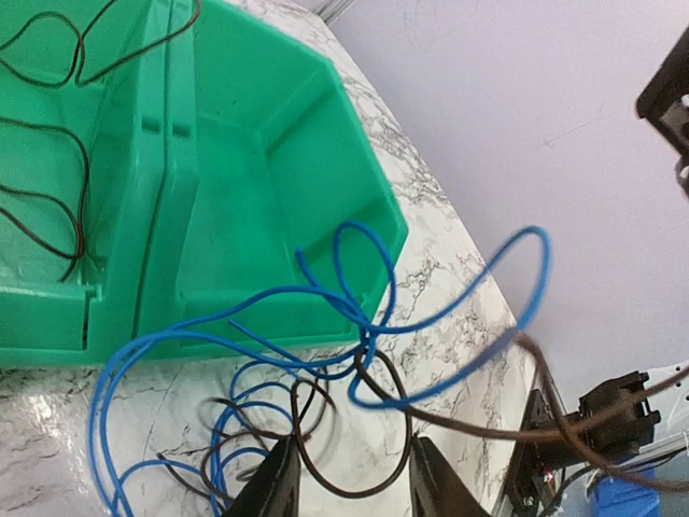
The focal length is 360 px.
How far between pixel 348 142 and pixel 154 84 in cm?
11.7

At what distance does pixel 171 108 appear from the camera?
0.315 feet

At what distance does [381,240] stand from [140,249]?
11.4cm

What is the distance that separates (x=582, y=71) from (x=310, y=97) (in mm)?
452

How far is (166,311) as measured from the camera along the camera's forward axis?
0.103m

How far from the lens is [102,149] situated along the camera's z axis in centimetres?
12.2

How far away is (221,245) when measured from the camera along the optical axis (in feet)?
0.614

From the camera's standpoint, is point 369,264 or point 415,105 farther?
point 415,105

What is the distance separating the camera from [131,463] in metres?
0.107

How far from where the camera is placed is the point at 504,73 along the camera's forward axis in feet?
1.555

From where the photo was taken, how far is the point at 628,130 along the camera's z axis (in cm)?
39.4

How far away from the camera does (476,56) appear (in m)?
0.489

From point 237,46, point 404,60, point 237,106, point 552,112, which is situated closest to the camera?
point 237,46

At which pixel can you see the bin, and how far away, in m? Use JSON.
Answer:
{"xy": [268, 141], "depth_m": 0.243}

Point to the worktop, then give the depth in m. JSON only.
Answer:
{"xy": [452, 252], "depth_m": 0.426}

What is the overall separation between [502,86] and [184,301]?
55.0 centimetres

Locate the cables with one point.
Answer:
(364, 335)

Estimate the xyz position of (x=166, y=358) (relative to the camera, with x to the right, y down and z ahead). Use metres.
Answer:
(-0.063, 0.031, 0.110)

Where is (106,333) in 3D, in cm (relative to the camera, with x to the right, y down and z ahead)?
(-7.3, 2.0, 9.0)

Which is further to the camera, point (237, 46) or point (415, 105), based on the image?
point (415, 105)
